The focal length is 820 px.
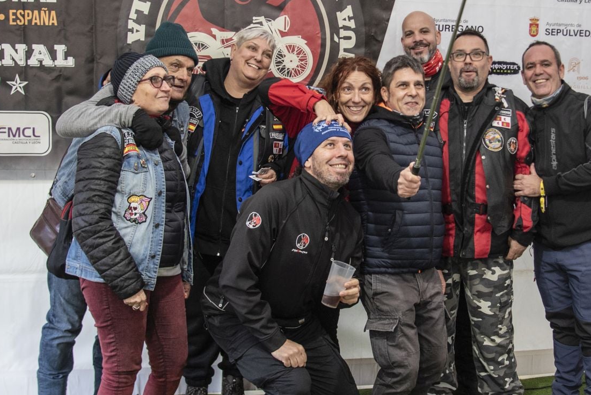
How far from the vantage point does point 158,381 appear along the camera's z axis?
3.10 metres

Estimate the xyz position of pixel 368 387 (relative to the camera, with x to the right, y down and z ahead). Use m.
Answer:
(0.38, 0.98, 4.19)

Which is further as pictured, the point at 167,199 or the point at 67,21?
the point at 67,21

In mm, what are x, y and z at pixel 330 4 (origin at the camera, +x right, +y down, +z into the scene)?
(171, -933, 3984)

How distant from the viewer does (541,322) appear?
14.2 feet

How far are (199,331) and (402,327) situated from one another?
93 centimetres

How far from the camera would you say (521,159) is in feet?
11.7

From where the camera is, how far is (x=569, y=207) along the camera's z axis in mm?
3524

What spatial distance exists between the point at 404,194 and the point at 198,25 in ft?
5.02

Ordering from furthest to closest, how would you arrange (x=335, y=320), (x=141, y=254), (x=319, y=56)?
(x=319, y=56), (x=335, y=320), (x=141, y=254)

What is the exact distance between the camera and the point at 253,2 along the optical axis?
12.9 feet

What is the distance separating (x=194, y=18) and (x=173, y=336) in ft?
5.23

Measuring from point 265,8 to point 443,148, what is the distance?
44.8 inches

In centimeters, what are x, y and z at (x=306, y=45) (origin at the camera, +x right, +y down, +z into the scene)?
(5, -73, 399)

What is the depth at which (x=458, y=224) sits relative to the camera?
352 centimetres

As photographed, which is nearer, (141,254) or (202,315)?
(141,254)

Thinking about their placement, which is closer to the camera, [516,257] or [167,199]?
[167,199]

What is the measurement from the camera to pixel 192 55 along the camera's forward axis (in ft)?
11.1

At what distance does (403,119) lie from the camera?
10.6ft

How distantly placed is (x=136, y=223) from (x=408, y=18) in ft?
5.72

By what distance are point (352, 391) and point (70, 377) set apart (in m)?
1.58

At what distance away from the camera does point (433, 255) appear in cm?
324

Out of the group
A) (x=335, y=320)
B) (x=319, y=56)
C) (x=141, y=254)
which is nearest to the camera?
(x=141, y=254)
